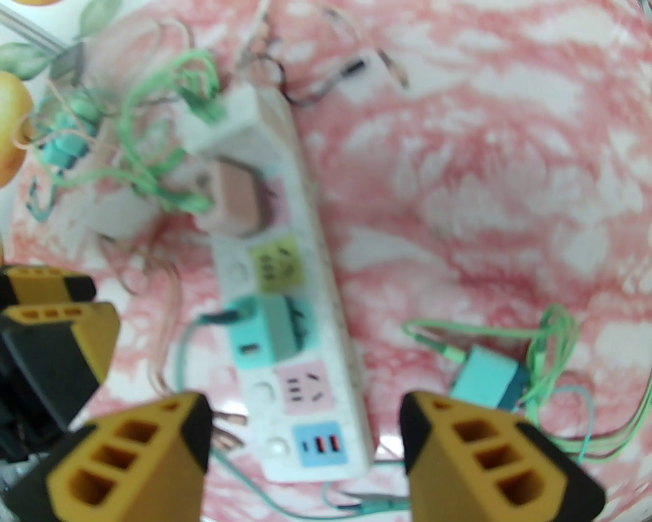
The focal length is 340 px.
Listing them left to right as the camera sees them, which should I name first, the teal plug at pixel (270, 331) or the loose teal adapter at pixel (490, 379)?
the teal plug
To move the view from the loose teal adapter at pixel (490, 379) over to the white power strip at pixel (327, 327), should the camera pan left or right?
left
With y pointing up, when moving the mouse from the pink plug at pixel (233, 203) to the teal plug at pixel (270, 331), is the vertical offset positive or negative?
negative
